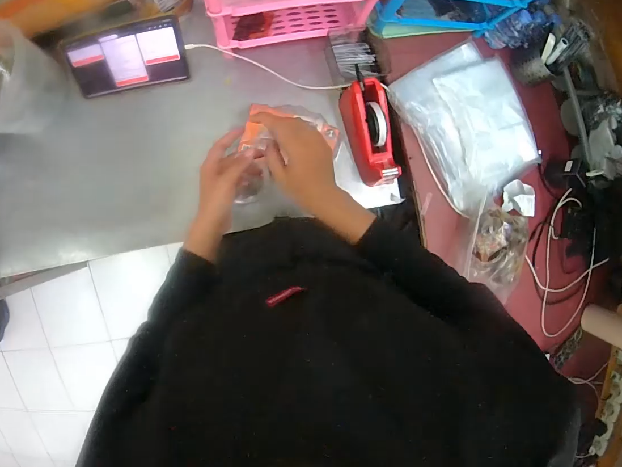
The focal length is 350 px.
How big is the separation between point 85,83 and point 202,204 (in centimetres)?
45.6

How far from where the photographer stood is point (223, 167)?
0.447 m

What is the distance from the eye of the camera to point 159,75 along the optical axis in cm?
61.8

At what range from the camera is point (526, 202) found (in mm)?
683

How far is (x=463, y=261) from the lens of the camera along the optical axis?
2.325 feet

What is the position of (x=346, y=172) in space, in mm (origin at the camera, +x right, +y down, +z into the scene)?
(79, -130, 751)

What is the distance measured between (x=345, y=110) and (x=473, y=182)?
31.3 cm

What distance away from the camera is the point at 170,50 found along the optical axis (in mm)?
575

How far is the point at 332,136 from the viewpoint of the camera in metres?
0.638

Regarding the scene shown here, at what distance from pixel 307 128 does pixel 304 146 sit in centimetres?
2.5

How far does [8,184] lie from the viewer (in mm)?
625

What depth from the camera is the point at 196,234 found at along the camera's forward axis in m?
0.429

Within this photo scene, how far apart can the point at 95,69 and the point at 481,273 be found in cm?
90.6

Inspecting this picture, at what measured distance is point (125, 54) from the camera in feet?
1.849

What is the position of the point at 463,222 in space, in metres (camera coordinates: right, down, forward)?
(0.334, -0.025, 0.708)

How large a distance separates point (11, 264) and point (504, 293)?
119.2cm

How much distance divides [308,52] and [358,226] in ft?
1.383

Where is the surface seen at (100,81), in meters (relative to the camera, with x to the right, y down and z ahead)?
(-0.427, -0.332, 0.589)
